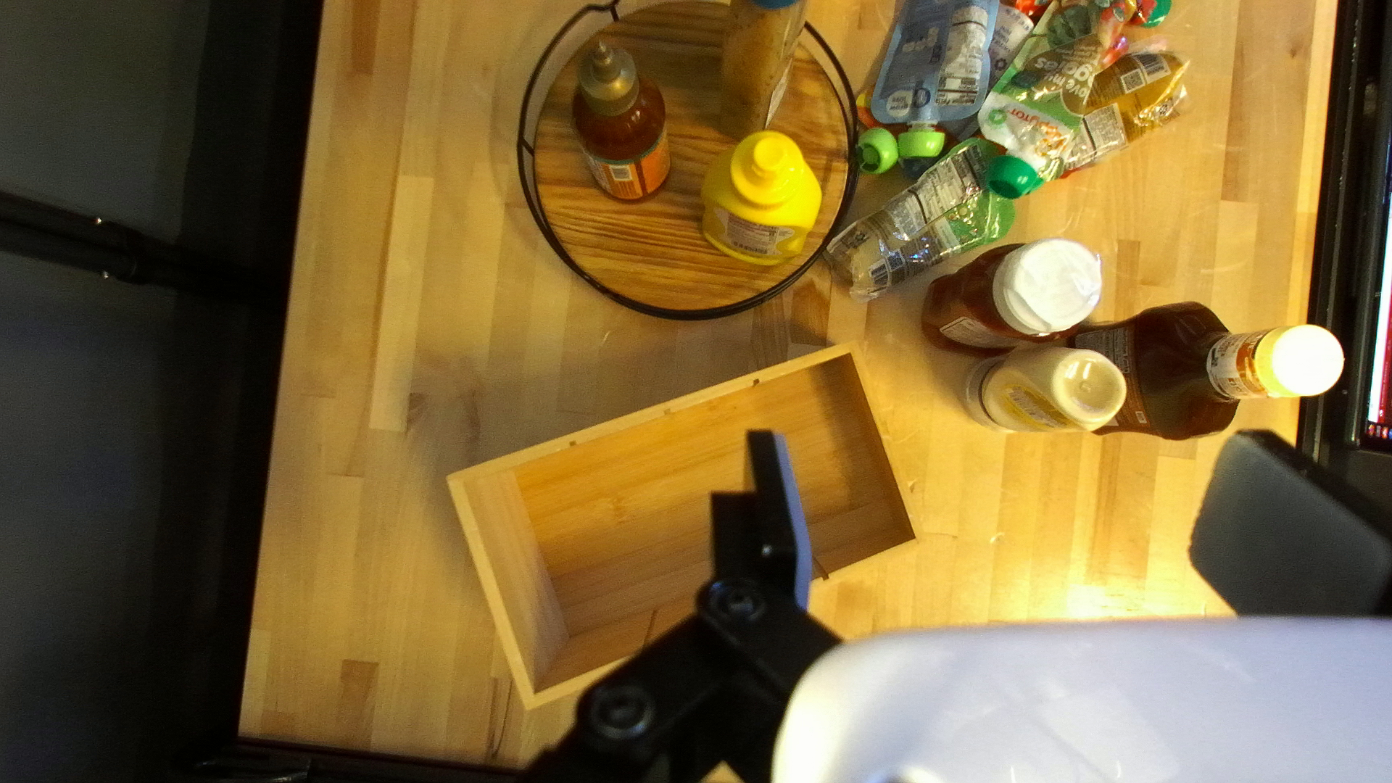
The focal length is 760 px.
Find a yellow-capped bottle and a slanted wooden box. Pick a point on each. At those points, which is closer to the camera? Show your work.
Yellow-capped bottle: pixel (761, 191), depth ≈ 41.4 cm
Slanted wooden box: pixel (587, 507), depth ≈ 56.2 cm
Depths: 41.4 < 56.2
Answer: yellow-capped bottle
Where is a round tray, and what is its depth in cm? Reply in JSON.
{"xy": [631, 246], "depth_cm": 55.2}
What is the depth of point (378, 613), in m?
0.58
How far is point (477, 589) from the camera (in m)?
0.57
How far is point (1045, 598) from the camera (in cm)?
56.5
